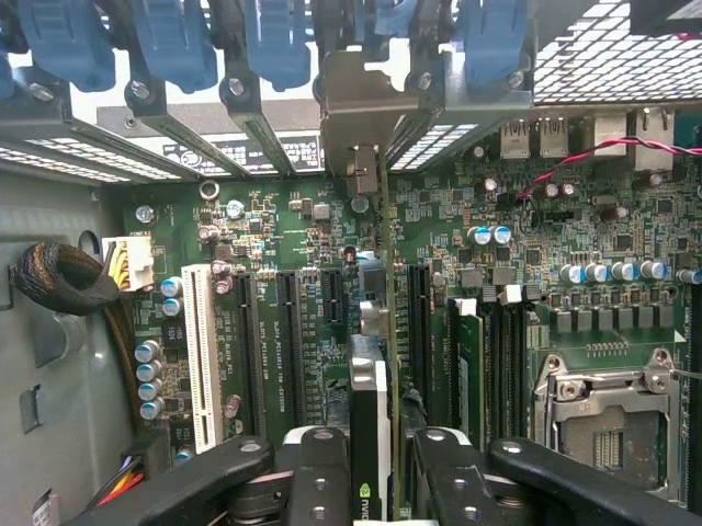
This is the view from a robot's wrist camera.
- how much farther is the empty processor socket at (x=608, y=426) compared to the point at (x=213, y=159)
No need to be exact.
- Approximately 0.06m.
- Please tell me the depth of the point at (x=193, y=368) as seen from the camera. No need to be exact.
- Approximately 0.20m.
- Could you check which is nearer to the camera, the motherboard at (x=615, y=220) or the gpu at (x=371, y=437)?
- The gpu.
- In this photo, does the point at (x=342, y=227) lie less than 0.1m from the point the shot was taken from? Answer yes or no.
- No.
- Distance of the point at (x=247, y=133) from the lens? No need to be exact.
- Approximately 0.11m.
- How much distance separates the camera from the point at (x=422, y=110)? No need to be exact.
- Approximately 0.10m.
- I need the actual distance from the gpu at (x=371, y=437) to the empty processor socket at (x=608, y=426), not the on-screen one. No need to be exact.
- Approximately 0.15m.
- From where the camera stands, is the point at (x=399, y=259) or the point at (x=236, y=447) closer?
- The point at (x=236, y=447).
